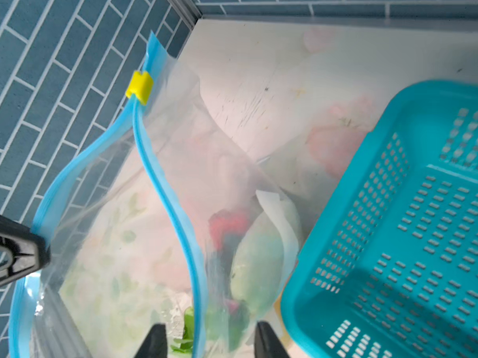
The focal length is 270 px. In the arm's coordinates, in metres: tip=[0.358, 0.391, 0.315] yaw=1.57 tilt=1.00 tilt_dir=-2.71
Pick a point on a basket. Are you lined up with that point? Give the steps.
Basket: pixel (430, 305)
Going straight down, the gripper lands at: (329, 316)
Error right in the image ≈ 0.095 m
Error up in the image ≈ 0.010 m
Image right, in the arm's axes = (cos(yaw), sin(yaw)) = (cos(1.57), sin(1.57)) = (0.001, 1.000)
Image up, in the arm's axes = (-sin(yaw), cos(yaw)) = (-1.000, 0.001)
Move = error right × image right + error up × image up = 0.095 × (0.001, 1.000) + 0.010 × (-1.000, 0.001) = (-0.010, 0.095) m
Target = tip + move = (0.358, 0.391) + (-0.010, 0.095) = (0.348, 0.486) m
Distance to move = √((-0.010)² + 0.095²) = 0.096 m
Lined up (within 0.02 m)? 0.096 ≥ 0.02, so no
